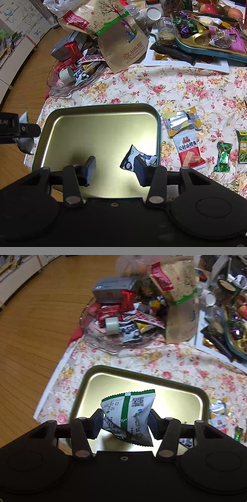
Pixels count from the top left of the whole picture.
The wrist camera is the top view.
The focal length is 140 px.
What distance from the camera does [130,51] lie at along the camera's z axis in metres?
0.342

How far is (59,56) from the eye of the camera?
43.7 centimetres

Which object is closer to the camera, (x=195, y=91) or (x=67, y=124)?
(x=195, y=91)

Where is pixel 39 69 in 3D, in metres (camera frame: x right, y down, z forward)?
(-0.874, -0.569, 1.226)

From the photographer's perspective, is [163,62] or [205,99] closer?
[205,99]

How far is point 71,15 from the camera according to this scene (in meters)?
0.266

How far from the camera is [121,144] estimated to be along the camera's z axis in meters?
0.296

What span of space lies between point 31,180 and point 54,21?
8.599ft

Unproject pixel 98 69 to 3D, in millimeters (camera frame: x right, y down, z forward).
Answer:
(-68, -148, 369)

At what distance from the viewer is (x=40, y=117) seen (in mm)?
419

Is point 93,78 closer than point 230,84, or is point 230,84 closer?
point 230,84

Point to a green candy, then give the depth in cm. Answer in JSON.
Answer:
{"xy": [223, 157], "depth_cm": 20.6}

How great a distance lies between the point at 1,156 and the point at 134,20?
4.744 ft

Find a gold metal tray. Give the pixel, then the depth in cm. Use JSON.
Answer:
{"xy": [101, 108], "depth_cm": 33.2}

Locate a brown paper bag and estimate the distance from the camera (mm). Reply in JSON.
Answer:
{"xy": [118, 40], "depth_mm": 322}

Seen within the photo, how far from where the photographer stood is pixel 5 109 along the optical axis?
4.085 ft

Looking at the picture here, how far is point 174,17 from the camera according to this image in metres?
0.310

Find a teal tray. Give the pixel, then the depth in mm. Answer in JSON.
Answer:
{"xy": [226, 51], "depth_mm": 246}

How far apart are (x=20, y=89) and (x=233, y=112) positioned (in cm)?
172.6

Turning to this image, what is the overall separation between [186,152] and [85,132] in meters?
0.234

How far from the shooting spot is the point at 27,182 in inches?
2.53
